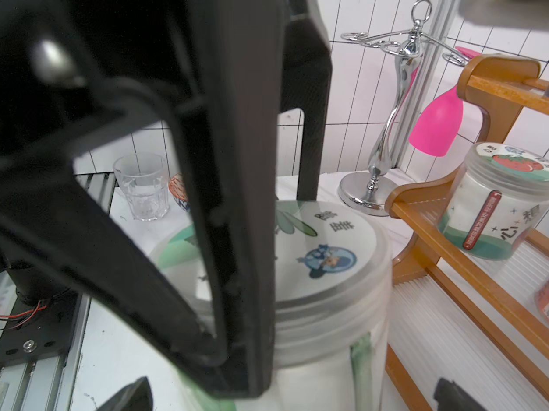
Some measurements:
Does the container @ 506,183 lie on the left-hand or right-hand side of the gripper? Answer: right
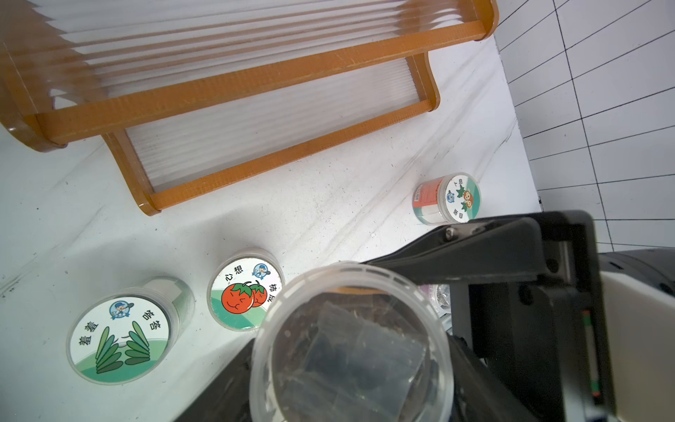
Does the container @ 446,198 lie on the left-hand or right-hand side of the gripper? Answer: right
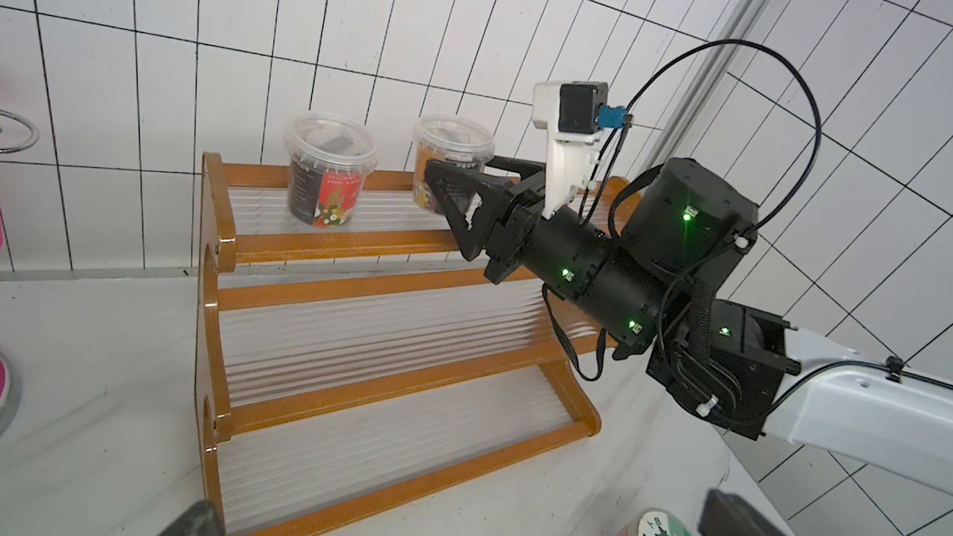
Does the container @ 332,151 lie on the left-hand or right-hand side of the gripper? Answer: left
